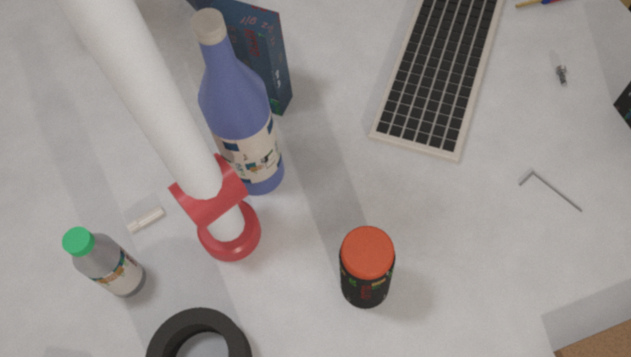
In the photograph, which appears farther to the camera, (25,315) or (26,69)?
(26,69)

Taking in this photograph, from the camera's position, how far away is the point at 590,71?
81.0 cm

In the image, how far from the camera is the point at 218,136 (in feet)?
2.04

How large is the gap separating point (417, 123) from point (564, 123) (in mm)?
210

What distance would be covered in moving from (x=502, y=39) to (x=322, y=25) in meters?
0.28

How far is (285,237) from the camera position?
720mm

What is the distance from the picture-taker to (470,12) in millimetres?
853

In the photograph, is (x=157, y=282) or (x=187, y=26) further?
(x=187, y=26)

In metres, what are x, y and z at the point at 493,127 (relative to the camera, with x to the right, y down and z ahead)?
(0.255, -0.073, 0.776)

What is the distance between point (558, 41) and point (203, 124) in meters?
0.56

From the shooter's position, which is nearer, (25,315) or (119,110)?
(25,315)

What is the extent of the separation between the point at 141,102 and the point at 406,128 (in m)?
0.43

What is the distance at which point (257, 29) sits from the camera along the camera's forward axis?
2.145 feet

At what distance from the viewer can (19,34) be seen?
2.993 ft

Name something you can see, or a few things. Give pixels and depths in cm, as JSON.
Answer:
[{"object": "jar", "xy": [366, 266], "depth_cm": 55.3}, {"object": "hex key", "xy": [551, 187], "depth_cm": 72.5}, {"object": "bottle", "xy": [236, 108], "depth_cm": 57.4}]

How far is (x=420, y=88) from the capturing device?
0.79 meters

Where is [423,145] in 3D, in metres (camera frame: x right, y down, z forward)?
(0.149, -0.045, 0.754)

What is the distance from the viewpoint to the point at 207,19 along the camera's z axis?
0.50m
